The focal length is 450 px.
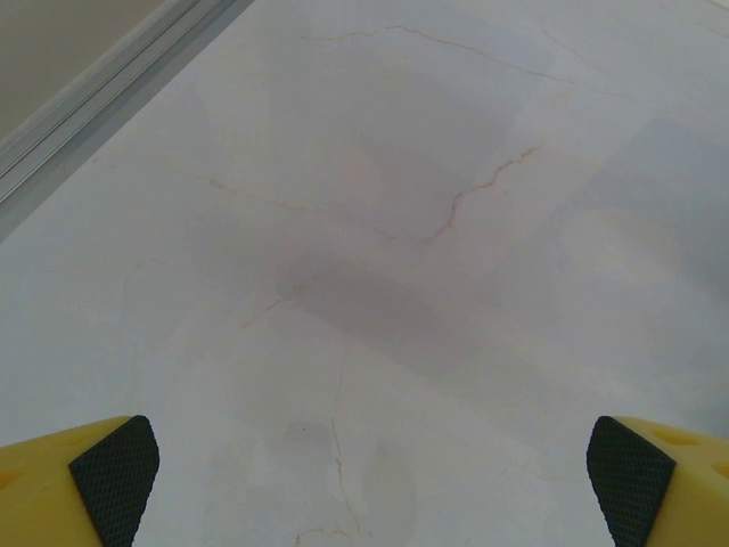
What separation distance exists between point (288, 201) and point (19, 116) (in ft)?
0.522

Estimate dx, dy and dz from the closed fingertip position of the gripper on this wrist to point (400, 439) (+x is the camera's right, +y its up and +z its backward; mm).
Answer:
(15, -42, -112)

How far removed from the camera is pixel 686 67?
0.325 m

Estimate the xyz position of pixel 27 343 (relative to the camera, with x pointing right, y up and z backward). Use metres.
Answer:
(-0.152, -0.032, -0.200)

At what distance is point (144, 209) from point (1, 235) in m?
0.066

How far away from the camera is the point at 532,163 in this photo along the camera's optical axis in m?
0.274

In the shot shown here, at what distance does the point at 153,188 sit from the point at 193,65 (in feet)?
0.289

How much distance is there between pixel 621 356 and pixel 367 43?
0.243 metres

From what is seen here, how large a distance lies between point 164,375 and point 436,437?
128 millimetres

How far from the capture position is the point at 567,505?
8.05 inches

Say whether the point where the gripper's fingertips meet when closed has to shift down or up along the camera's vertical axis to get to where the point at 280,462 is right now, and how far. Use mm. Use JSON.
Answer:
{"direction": "down", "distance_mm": 48}

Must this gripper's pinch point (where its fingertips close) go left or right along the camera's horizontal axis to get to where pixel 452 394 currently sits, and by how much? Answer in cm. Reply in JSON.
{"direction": "right", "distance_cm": 4.1}

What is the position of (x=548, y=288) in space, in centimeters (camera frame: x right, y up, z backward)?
(10.0, -0.9, -24.3)

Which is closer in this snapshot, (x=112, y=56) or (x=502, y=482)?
(x=502, y=482)

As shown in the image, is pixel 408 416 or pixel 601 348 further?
pixel 601 348

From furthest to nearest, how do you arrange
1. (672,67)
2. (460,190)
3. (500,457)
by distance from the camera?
(672,67) → (460,190) → (500,457)

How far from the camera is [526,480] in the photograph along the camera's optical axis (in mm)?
206

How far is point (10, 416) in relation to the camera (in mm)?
188

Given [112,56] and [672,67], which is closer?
[112,56]

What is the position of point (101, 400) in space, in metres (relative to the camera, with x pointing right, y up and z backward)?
(-0.116, -0.056, -0.195)

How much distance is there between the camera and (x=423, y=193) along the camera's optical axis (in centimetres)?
25.5

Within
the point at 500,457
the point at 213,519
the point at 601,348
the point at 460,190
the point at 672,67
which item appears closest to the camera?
the point at 213,519

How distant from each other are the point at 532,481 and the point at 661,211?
7.22 inches

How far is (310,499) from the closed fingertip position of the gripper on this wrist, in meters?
0.119

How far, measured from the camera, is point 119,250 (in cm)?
22.1

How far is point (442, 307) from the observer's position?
231mm

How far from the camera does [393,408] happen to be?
210mm
